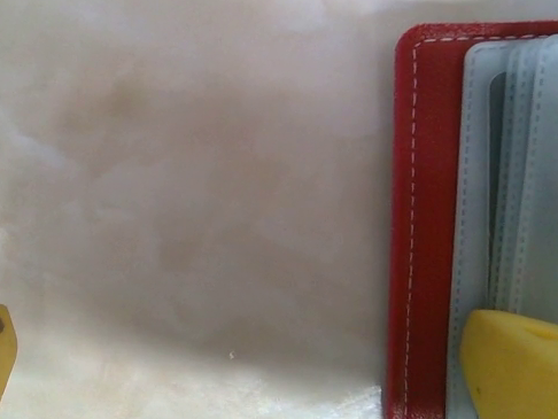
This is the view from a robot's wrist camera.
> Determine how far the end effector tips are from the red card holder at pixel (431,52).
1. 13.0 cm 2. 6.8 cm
2.
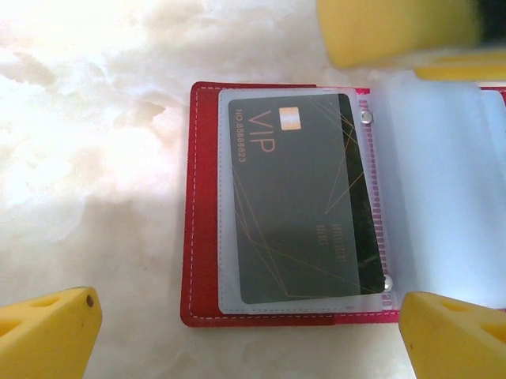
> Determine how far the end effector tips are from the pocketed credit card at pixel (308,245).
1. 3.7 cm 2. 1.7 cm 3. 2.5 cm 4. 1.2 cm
1.
